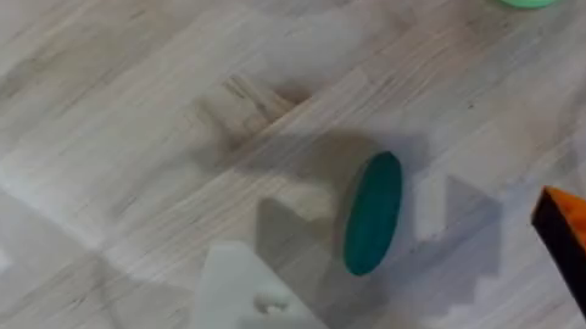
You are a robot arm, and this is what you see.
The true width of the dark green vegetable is 3.8 cm.
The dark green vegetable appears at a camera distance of 31.0 cm.
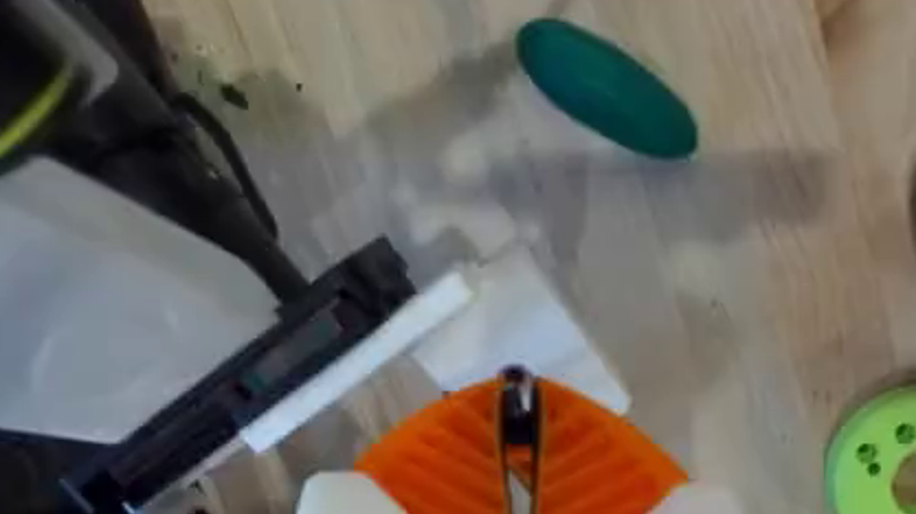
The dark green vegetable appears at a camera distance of 33.6 cm.
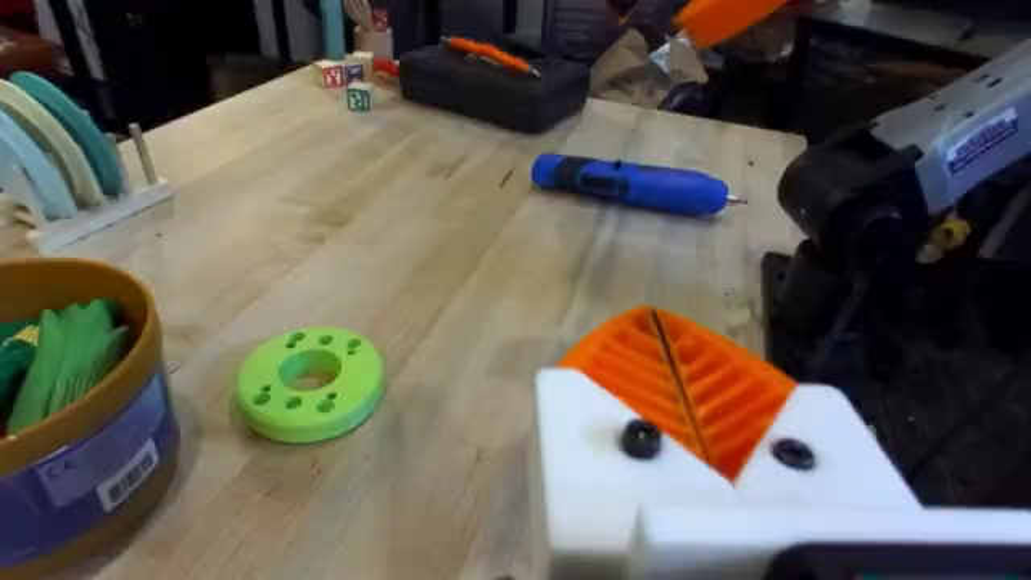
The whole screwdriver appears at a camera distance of 60.6 cm.
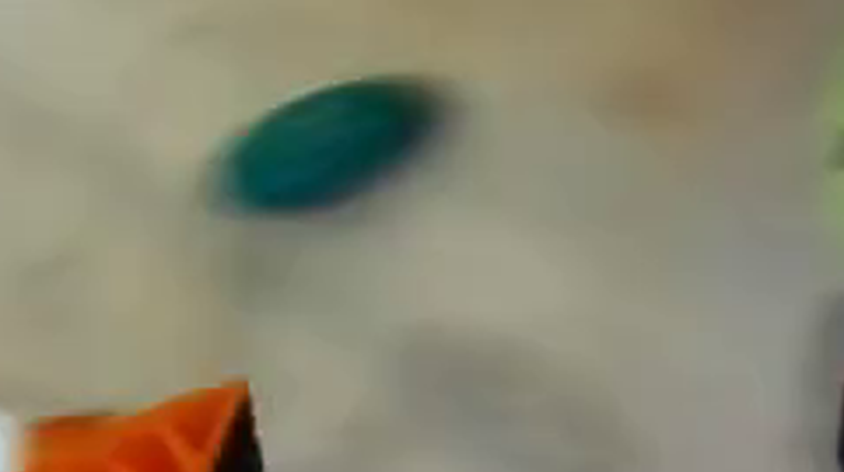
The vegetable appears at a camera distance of 41.5 cm.
